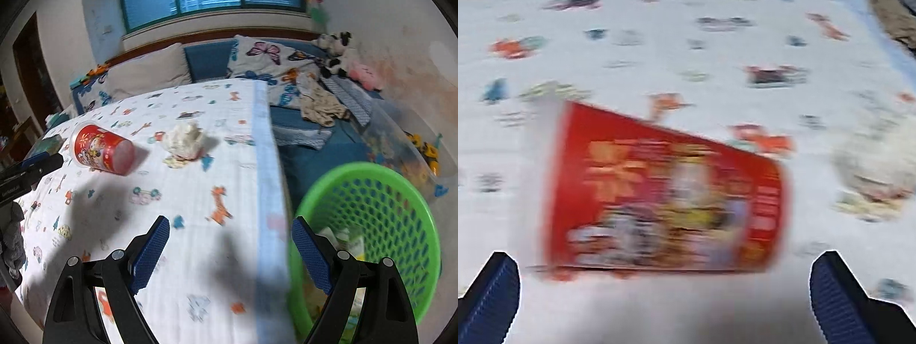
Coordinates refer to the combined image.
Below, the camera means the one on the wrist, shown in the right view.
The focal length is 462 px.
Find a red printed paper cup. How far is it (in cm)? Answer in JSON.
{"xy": [663, 195], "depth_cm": 18.4}
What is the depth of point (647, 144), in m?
0.19
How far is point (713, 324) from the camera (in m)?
0.20
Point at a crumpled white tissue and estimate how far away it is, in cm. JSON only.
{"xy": [879, 152], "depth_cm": 24.0}
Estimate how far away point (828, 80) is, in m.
0.36
